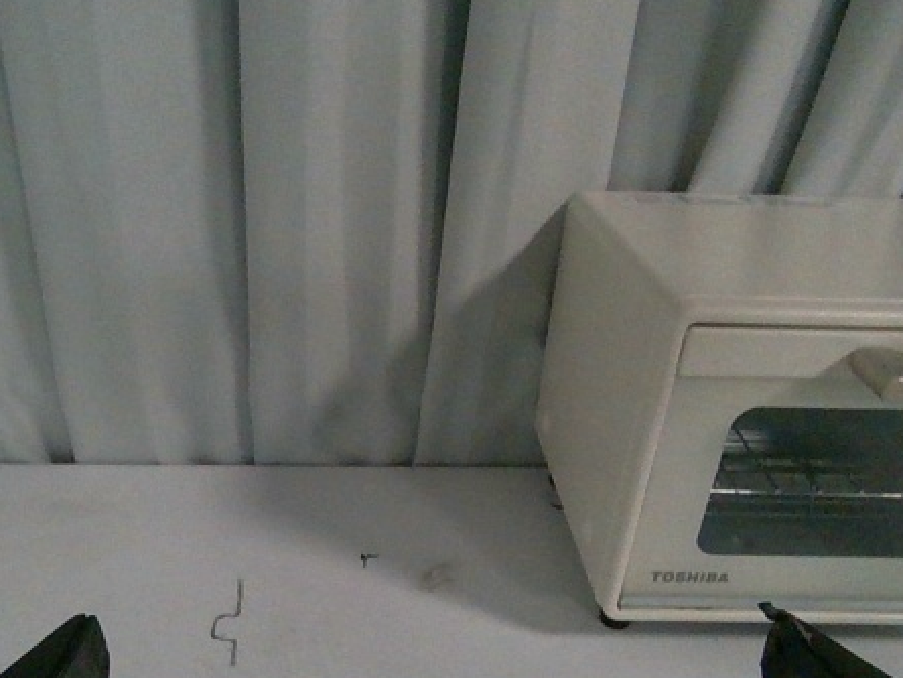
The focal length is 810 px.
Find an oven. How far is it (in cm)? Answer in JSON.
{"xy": [772, 400], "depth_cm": 36.1}
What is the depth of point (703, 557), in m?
0.41
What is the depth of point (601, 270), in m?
0.43
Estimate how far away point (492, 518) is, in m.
0.55
